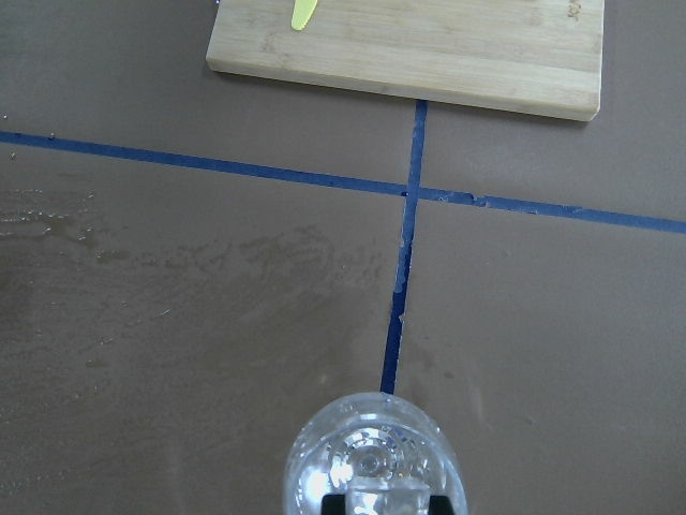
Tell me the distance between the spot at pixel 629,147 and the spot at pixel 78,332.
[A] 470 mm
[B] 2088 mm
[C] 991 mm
A
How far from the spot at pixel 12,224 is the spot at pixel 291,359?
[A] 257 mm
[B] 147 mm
A
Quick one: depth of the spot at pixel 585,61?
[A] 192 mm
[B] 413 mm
B
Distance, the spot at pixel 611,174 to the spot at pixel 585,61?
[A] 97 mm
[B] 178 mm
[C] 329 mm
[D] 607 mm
A
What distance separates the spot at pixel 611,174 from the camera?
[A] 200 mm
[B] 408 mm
B
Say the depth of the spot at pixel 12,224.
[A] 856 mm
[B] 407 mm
B
